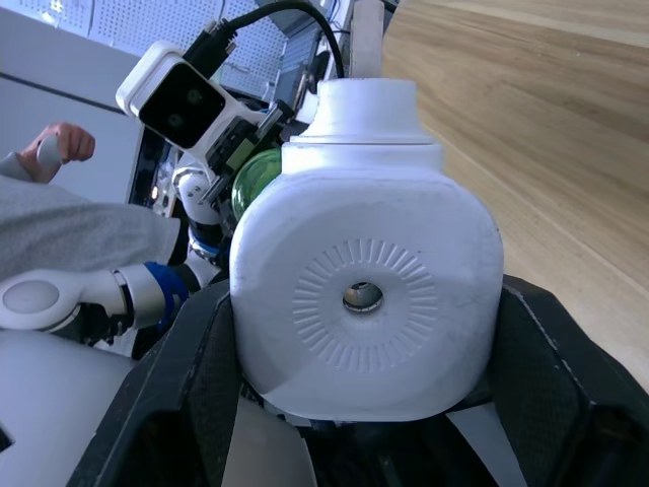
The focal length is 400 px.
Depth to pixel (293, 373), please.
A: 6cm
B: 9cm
B
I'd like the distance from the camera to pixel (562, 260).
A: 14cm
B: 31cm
B
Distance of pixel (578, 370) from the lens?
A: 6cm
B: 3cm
A
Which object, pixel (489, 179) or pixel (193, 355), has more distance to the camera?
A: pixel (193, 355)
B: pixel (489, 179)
B
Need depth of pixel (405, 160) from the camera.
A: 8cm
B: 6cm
A
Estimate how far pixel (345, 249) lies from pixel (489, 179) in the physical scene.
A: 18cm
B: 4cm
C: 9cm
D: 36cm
D
